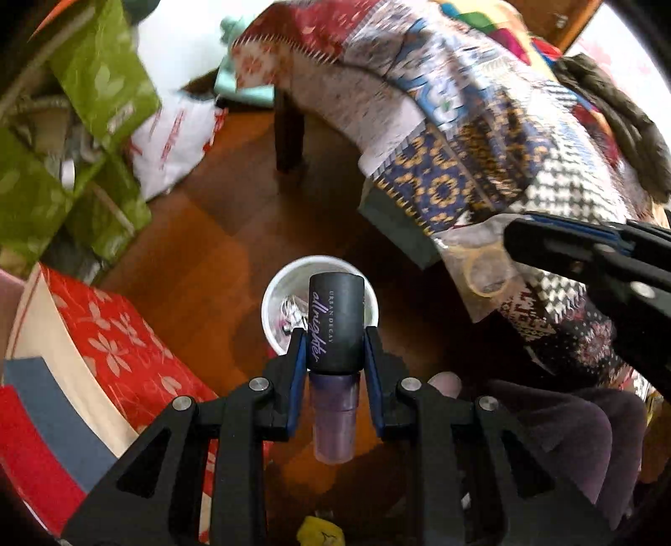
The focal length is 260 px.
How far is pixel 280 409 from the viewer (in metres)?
0.07

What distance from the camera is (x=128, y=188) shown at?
45.9 cm

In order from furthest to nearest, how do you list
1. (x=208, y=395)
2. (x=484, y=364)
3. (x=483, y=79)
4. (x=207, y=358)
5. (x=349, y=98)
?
(x=484, y=364), (x=207, y=358), (x=208, y=395), (x=349, y=98), (x=483, y=79)

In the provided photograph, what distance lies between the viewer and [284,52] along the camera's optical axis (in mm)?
290

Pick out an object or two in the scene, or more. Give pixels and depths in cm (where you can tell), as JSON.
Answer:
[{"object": "clear plastic wrapper", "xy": [478, 265]}, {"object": "yellow crumpled scrap", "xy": [321, 532]}, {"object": "dark spray bottle", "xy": [336, 332], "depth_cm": 10.2}, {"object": "white cup", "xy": [287, 282]}, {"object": "brown wooden floor", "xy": [218, 235], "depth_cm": 60.5}]

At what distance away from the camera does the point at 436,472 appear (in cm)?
4.3

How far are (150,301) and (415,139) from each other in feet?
2.18

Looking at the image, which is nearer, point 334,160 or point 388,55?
point 388,55

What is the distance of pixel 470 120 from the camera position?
0.793ft

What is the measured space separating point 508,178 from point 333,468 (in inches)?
27.06

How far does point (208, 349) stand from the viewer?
53.0 centimetres

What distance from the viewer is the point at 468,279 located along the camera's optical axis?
13.0cm

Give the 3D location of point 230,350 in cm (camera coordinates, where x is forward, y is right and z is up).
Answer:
(53.9, -24.2, -18.2)

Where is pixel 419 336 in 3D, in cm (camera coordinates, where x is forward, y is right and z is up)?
(60.9, 21.0, -16.4)

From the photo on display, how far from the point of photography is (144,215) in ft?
1.80

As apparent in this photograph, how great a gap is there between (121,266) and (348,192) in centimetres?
68.1

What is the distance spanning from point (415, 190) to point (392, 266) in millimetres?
364

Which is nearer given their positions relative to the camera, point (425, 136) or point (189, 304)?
point (425, 136)
